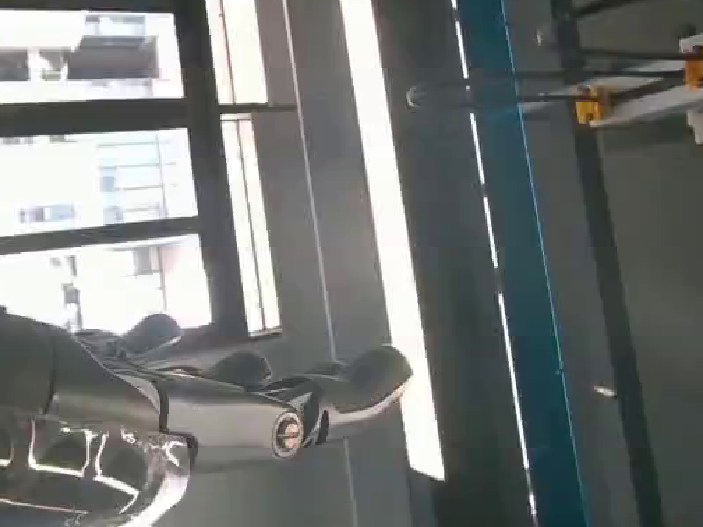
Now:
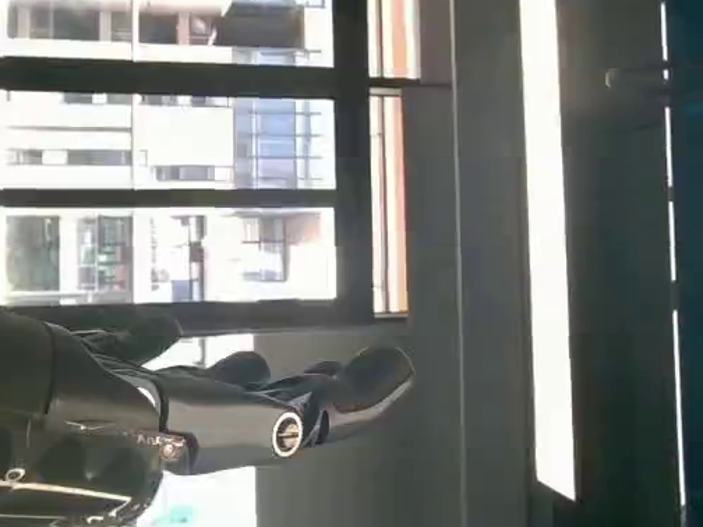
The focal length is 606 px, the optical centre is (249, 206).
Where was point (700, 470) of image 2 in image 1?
[536, 432]
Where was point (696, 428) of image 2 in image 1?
[528, 395]
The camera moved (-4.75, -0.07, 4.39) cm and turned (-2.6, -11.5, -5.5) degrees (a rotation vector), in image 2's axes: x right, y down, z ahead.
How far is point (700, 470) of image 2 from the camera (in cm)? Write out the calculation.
In image 1: (536, 432)
Lens distortion: too large to triangulate
Depth by eye ≈ 140.1 cm
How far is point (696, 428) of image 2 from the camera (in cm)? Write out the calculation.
In image 1: (528, 395)
Lens distortion: too large to triangulate
Depth by eye ≈ 139.8 cm
